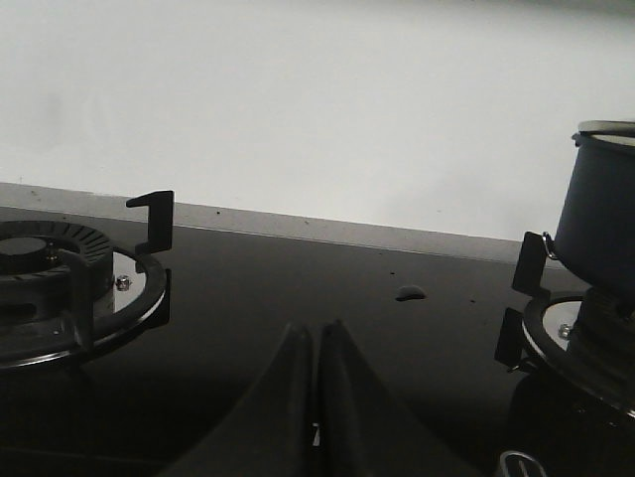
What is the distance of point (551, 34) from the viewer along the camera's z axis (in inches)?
20.72

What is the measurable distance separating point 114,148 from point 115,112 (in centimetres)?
4.0

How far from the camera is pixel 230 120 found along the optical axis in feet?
1.793

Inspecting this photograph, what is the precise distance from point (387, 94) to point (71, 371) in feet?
1.345

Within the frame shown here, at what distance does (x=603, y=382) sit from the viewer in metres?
0.296

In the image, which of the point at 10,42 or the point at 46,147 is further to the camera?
the point at 46,147

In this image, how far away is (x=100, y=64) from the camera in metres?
0.524

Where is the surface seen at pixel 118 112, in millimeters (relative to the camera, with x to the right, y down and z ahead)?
(-219, -116, 541)

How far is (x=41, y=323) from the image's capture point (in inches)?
11.31

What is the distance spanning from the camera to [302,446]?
64 millimetres

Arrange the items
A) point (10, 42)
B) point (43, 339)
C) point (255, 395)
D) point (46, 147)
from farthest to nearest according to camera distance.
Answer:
point (46, 147)
point (10, 42)
point (43, 339)
point (255, 395)

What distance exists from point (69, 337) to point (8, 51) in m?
0.384

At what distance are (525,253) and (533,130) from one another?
8.77 inches

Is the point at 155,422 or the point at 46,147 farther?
the point at 46,147

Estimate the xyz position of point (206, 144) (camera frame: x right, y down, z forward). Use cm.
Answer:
(-12.6, -8.4, 55.5)

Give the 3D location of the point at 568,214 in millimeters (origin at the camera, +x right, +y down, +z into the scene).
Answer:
(164, -3, 323)

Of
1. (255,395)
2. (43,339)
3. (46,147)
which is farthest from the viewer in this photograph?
(46,147)

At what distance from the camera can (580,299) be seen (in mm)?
397

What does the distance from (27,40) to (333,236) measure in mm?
380

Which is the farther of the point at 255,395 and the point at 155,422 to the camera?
the point at 155,422

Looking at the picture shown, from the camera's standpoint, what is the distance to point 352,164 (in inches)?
22.21

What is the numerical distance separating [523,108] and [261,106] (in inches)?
11.44

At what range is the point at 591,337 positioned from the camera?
1.056 feet
